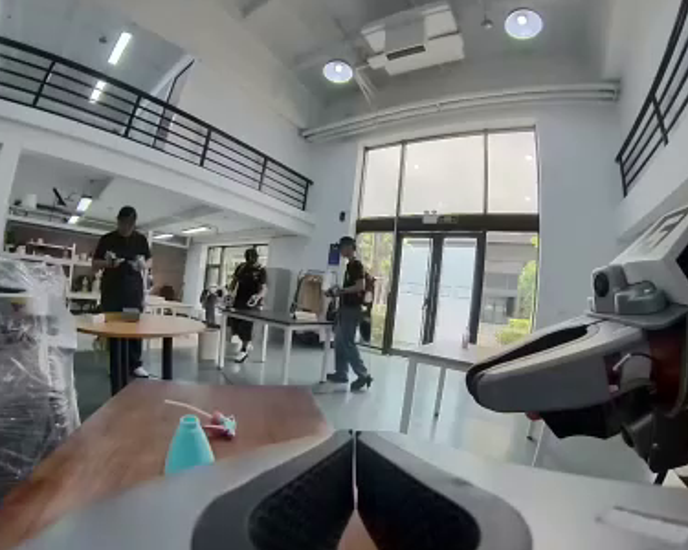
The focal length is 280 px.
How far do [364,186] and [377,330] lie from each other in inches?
114.64

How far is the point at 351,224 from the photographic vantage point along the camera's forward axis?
5.26m

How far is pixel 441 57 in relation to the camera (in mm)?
3532

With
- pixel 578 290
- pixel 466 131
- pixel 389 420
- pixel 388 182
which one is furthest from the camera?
pixel 388 182

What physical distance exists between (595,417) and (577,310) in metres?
4.00

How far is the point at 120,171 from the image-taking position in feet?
9.95

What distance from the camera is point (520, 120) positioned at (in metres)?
3.63

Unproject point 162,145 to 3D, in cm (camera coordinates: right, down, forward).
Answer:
(-275.6, -200.1, 366.0)

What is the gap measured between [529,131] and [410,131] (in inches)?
81.01

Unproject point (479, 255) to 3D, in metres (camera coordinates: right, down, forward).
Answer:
(2.208, -0.337, 4.249)

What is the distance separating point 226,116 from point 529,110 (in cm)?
493.0

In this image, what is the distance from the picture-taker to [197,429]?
1.082 feet

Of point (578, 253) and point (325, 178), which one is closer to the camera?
point (578, 253)

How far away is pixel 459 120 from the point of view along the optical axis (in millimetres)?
4168

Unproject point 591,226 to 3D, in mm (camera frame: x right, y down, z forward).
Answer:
(3250, -703, 2907)

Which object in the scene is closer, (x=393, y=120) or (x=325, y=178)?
(x=393, y=120)

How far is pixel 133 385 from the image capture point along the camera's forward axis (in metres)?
0.69

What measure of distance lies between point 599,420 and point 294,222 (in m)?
5.54

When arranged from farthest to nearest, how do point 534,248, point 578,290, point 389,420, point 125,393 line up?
point 534,248 → point 578,290 → point 389,420 → point 125,393

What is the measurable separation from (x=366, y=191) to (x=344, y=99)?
203.8 centimetres

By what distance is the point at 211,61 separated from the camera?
375.8 centimetres

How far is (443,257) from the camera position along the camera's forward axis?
460.6 cm

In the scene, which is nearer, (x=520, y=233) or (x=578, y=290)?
(x=578, y=290)
